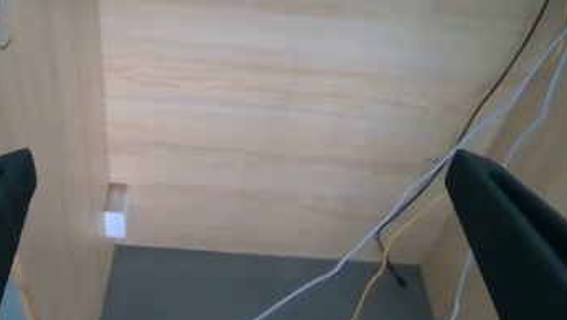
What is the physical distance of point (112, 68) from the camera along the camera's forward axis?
0.927 meters

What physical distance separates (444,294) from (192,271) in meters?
0.539

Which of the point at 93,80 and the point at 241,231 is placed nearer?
the point at 93,80

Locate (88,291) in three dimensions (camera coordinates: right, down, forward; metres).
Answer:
(-0.340, 0.231, 0.930)

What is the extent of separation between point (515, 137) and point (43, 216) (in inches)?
32.01

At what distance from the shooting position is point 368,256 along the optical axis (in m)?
1.311

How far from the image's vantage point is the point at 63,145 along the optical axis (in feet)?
2.185

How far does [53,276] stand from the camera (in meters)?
0.658

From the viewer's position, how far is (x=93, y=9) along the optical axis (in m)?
0.799

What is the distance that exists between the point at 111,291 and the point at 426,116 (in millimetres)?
721

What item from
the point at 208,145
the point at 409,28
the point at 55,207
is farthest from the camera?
the point at 208,145

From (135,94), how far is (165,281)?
17.32 inches

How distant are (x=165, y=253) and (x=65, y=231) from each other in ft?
1.754

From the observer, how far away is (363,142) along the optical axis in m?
1.093

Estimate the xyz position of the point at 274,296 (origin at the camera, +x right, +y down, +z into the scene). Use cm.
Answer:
(-2.0, 30.1, 121.3)

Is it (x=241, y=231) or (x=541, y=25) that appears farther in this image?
(x=241, y=231)

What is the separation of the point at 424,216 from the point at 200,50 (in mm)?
612

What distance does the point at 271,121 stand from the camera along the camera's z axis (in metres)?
1.036

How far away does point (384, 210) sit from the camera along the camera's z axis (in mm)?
1226

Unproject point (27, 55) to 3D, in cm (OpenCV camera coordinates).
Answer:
(-23.4, -9.6, 49.1)

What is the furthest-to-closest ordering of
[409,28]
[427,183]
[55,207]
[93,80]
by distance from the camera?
[427,183]
[409,28]
[93,80]
[55,207]

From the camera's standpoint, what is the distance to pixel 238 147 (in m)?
1.070
